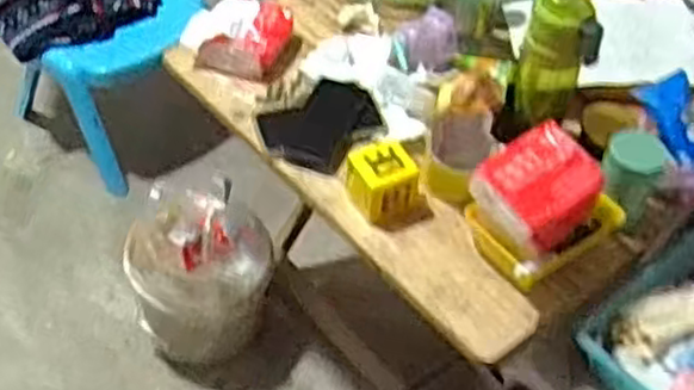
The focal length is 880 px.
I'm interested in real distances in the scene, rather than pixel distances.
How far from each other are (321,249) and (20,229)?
61.2 cm

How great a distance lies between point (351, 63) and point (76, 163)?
80.5 cm

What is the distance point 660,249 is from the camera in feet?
3.651

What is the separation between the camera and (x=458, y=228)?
1.111 meters

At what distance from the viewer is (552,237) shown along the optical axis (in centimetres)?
99.7

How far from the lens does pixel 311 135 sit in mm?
1177

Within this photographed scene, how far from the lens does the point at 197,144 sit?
72.72 inches

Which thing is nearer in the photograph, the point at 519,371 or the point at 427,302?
the point at 427,302

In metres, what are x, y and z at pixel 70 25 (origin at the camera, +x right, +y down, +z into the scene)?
(-0.565, -0.347, 1.782)

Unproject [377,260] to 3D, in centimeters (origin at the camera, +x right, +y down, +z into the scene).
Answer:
(3.6, 7.9, 105.6)

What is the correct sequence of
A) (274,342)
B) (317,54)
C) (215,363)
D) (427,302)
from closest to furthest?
(427,302) < (317,54) < (215,363) < (274,342)

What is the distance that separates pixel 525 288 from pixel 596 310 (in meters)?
0.143

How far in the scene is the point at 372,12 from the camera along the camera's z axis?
1.341m

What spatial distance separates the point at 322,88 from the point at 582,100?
352 mm

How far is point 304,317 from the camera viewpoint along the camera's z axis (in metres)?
1.813

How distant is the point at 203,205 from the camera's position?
1.473 m

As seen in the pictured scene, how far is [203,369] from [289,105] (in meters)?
0.559

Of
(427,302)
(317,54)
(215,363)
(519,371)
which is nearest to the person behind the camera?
(427,302)

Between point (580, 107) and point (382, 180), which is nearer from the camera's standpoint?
point (382, 180)

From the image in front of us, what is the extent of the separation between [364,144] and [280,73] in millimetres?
229

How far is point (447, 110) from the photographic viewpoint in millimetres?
1154

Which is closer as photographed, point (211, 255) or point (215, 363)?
point (211, 255)

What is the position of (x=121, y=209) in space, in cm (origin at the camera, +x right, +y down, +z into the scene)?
(-46.1, 2.9, 176.9)
